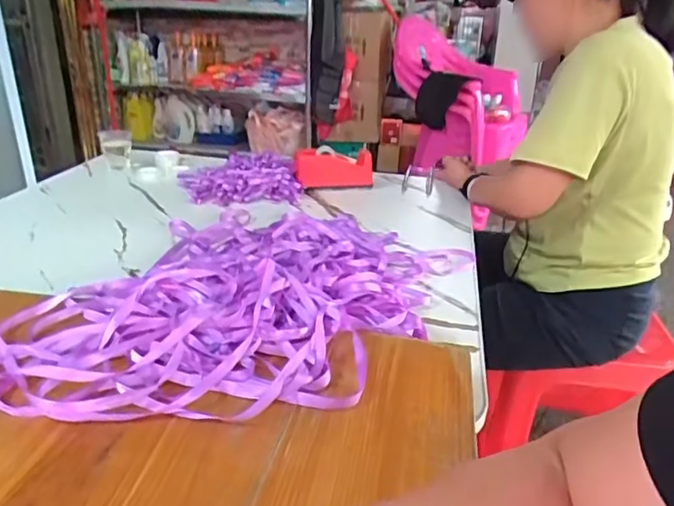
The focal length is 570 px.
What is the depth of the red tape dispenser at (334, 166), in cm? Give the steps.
Edge pixels: (294, 168), (372, 167)
True span ≈ 15.0 cm
Span in pixels = √((372 - 294)² + (168 - 167)²) = 78 px
Distance = focal length · true span / span in pixels = 570 · 15.0 / 78 = 109.6 cm
